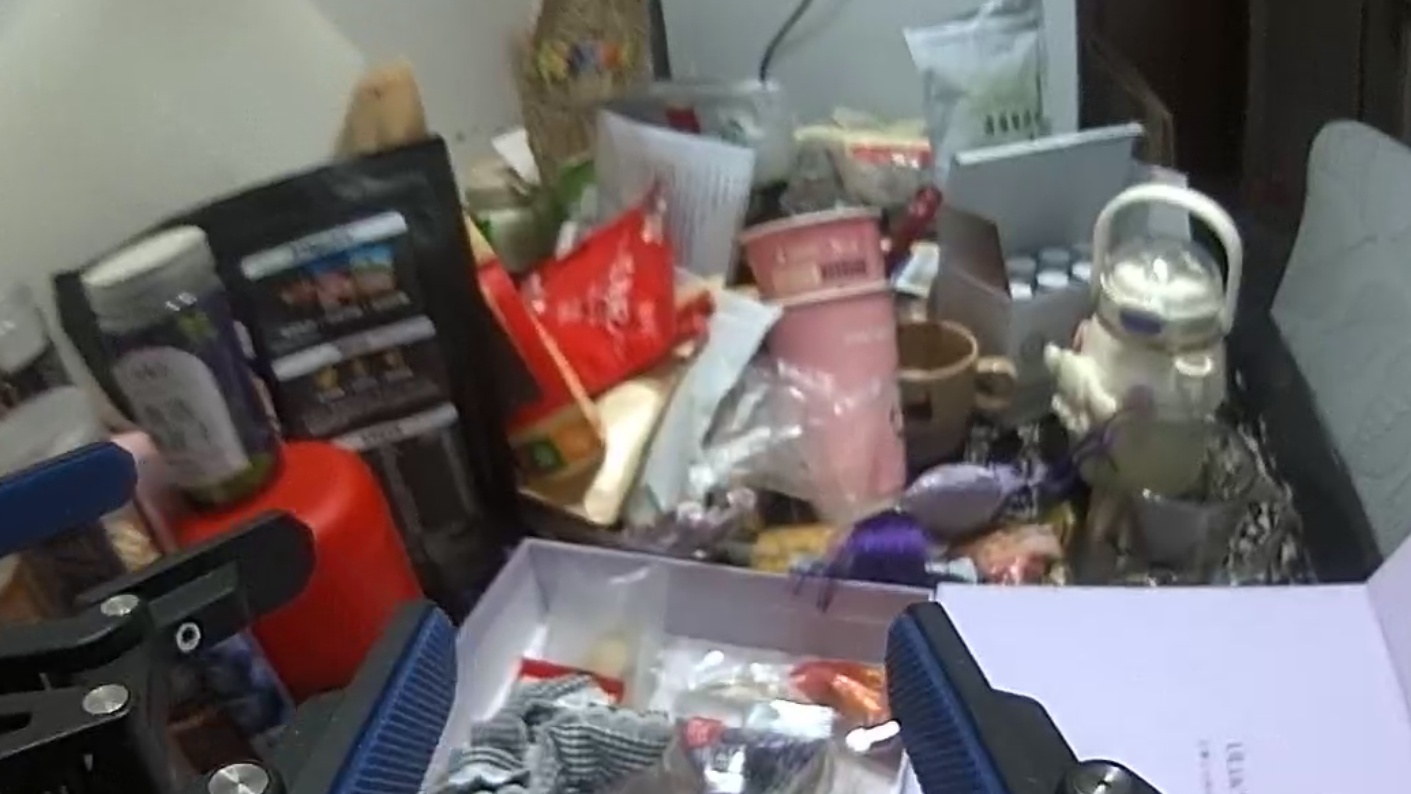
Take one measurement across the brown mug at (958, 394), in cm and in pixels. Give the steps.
True span ≈ 8.6 cm
Edge pixels: (952, 322), (963, 445)
Span in pixels = sqrt((963 - 952)^2 + (445 - 322)^2) = 123 px
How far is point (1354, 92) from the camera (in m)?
2.11
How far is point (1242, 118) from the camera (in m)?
2.95
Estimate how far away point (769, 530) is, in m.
0.44
